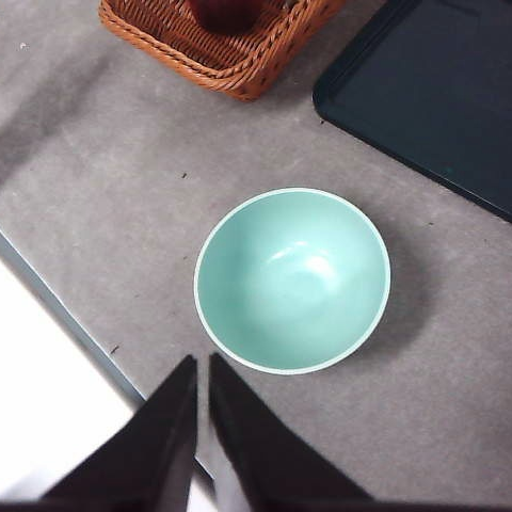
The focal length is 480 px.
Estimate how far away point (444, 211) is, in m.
0.33
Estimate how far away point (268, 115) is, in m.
0.41
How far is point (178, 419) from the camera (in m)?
0.09
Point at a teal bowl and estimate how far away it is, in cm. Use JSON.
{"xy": [292, 274], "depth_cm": 35.0}
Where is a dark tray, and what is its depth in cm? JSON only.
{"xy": [432, 82], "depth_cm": 36.6}
